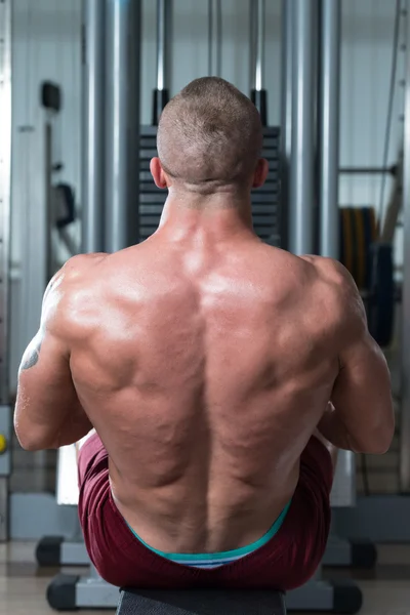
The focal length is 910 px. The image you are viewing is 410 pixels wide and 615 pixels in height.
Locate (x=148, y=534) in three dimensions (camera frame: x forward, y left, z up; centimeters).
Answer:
(148, 9, -37)

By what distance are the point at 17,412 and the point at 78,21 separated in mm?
4439

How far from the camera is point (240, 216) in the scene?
1.40 meters

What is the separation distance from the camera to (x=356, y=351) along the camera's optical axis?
136 cm

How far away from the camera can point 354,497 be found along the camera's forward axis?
8.35 ft

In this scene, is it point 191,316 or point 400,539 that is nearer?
point 191,316

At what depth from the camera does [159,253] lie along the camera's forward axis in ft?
4.46

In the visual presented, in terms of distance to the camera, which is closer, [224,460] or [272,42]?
[224,460]

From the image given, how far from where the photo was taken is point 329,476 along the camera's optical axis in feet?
5.31

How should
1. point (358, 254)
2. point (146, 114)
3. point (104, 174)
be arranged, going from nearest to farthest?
point (104, 174) < point (358, 254) < point (146, 114)

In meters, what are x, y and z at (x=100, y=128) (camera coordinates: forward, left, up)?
(2.52, 0.29, 0.50)

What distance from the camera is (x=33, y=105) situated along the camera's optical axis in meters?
5.36

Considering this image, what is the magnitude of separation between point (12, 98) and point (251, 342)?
80.2 inches

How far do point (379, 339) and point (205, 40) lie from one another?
295 cm

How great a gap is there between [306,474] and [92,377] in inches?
17.4

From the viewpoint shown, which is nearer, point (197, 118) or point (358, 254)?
point (197, 118)

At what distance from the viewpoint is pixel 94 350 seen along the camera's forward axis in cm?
134

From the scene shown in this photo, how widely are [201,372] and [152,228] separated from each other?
1326 millimetres

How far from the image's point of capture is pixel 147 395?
1.35 metres

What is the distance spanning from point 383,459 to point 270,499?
10.3 feet

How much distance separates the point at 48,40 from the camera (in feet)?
17.9

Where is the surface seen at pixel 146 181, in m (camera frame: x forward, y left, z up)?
(2.58, 0.17, 0.36)

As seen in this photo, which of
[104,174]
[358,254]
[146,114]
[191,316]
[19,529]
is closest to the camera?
[191,316]
